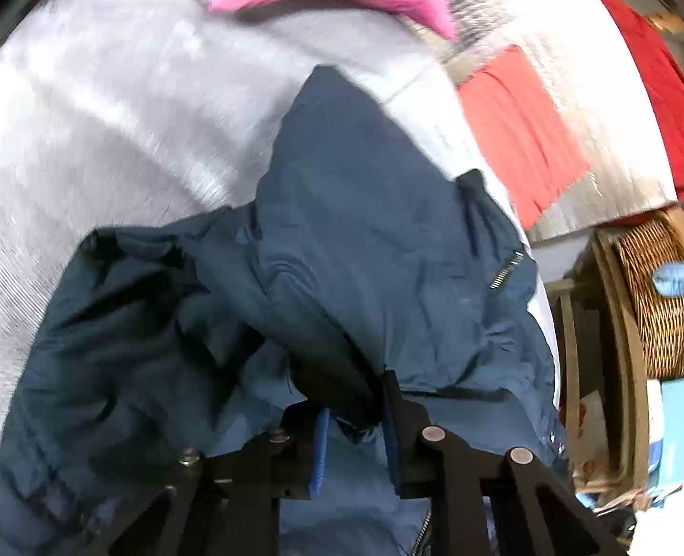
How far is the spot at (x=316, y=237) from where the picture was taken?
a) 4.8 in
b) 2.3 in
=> a) 4.8 in
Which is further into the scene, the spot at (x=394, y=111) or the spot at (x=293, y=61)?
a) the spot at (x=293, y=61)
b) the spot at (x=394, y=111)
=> b) the spot at (x=394, y=111)
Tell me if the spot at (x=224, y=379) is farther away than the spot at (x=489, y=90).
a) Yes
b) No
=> b) No
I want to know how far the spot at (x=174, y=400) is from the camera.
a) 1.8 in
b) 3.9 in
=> b) 3.9 in
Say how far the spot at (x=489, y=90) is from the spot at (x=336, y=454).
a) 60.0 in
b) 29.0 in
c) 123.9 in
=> b) 29.0 in
